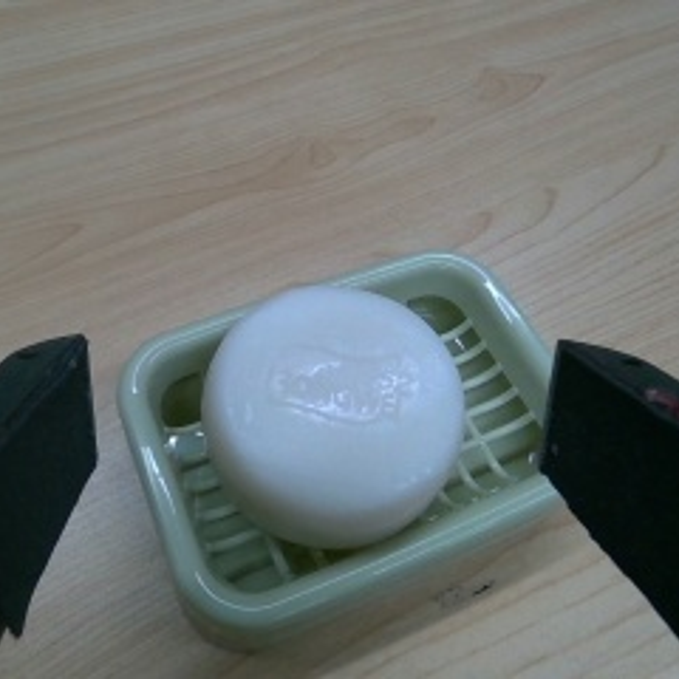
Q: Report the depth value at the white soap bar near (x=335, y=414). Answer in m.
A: 0.144 m.
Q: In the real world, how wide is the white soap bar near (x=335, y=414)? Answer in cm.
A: 6.2 cm.
